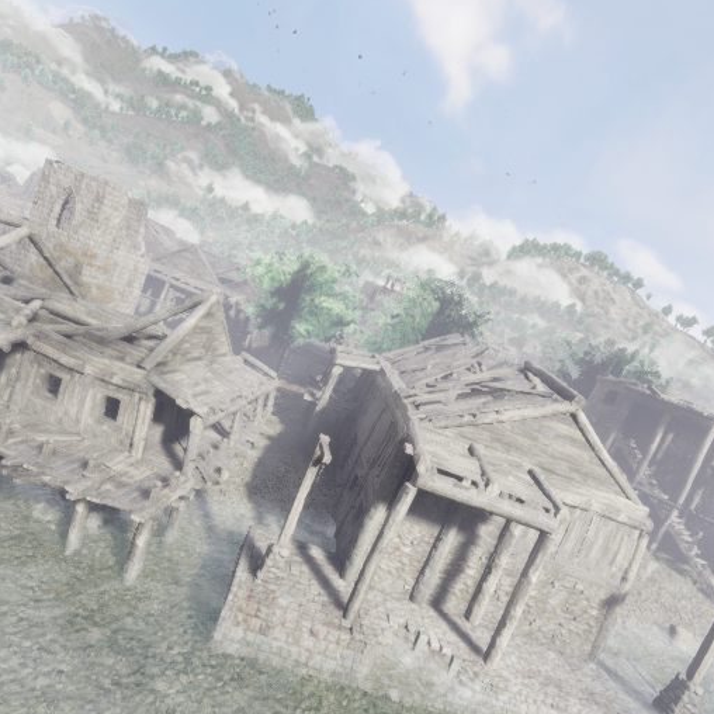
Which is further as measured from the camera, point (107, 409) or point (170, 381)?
point (107, 409)

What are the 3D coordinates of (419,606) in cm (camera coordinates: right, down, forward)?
(213, 865, 1526)

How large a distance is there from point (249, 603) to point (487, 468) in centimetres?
791

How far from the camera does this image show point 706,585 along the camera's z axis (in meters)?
24.4

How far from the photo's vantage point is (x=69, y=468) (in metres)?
13.5

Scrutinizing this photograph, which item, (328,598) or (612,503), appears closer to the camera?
(328,598)

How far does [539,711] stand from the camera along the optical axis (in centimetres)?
1315

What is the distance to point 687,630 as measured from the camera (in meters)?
21.4

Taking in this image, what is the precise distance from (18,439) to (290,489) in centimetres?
1135

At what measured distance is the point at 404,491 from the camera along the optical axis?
42.3 feet

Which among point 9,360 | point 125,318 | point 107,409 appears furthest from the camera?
point 125,318

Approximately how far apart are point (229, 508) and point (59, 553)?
21.4 feet

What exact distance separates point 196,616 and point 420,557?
24.5 ft

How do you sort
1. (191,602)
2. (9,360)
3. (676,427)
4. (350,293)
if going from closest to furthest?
(191,602) → (9,360) → (676,427) → (350,293)

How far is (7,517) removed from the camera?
1374 centimetres

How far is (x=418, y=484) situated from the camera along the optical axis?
41.8ft

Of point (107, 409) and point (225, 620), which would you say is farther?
point (107, 409)

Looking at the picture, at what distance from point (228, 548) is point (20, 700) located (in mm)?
7640

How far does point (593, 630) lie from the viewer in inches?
643

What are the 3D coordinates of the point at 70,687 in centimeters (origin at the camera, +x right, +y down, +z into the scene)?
(-647, 749, 952)

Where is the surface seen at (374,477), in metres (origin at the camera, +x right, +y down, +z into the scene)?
(0.61, 4.45, 16.36)

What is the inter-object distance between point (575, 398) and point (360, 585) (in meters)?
8.90

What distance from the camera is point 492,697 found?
13.0 m
